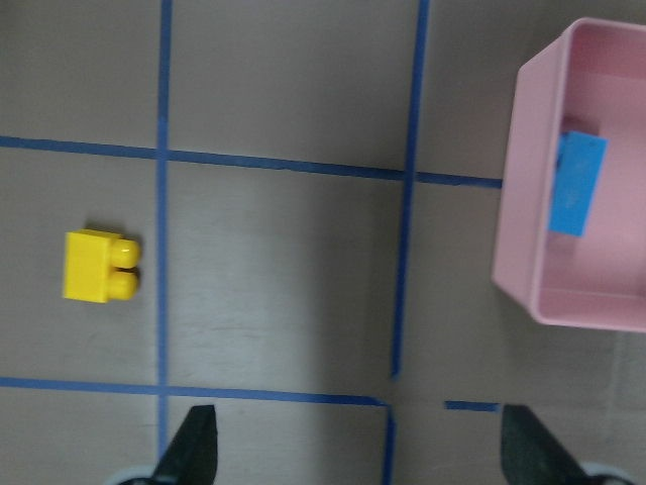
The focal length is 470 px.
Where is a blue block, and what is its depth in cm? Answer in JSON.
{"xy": [581, 151], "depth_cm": 43.2}
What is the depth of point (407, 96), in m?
0.445
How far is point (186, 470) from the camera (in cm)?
11.4
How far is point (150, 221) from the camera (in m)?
0.457
